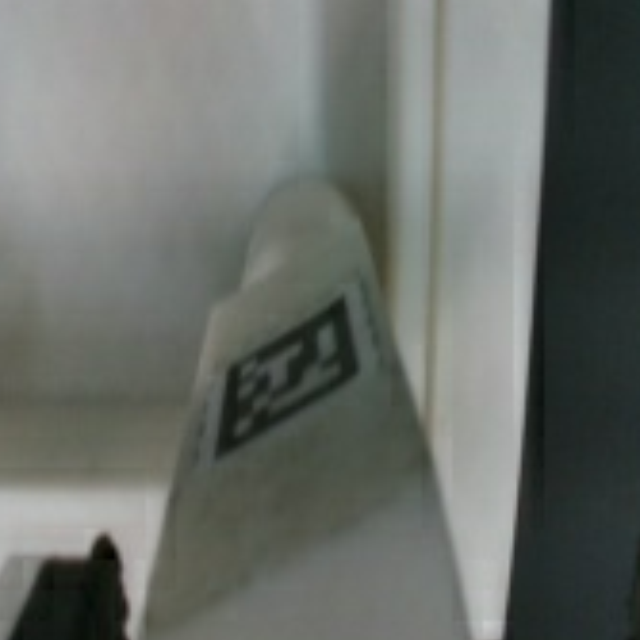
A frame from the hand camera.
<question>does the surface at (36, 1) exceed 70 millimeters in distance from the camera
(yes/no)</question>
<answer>yes</answer>
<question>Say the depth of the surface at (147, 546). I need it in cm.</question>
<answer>~14.0 centimeters</answer>
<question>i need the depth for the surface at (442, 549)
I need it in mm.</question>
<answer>~67 millimeters</answer>
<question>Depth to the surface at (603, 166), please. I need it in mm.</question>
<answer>~154 millimeters</answer>
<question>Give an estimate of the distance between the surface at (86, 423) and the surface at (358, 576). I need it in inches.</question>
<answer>~4.3 inches</answer>
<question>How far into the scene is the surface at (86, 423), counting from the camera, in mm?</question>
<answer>~156 millimeters</answer>
